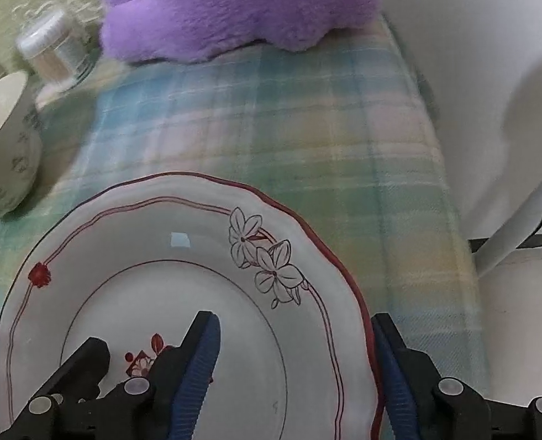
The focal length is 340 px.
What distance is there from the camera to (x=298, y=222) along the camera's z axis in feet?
0.402

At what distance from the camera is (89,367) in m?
0.120

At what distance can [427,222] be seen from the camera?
15.0 cm

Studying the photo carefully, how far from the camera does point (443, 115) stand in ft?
1.350

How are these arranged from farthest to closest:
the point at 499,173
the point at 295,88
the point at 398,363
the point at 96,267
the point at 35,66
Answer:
the point at 499,173 → the point at 35,66 → the point at 295,88 → the point at 96,267 → the point at 398,363

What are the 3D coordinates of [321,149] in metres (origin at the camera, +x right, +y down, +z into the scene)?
(0.027, -0.038, 0.181)

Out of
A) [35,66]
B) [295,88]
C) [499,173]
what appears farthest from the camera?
[499,173]

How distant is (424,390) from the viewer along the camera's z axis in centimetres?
7.4

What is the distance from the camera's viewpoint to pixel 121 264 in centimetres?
14.7

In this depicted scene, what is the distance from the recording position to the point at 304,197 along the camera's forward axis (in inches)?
6.61

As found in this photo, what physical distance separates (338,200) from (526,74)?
1.245 ft

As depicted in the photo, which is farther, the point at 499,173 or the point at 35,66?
the point at 499,173

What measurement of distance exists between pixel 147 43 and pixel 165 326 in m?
0.211

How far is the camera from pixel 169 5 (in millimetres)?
205

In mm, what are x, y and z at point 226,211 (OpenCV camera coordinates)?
(-18, -3, 133)

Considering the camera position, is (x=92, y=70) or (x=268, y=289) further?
(x=92, y=70)

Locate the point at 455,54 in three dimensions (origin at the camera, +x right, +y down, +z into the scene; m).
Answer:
(0.211, -0.197, 0.321)

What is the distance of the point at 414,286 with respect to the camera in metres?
0.137

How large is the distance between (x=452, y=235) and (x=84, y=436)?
16.4cm

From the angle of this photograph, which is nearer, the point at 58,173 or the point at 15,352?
the point at 15,352

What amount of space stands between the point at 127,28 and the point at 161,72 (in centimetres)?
4.9

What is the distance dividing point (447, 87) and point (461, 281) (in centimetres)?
33.7

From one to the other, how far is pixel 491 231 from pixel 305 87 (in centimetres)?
71.8
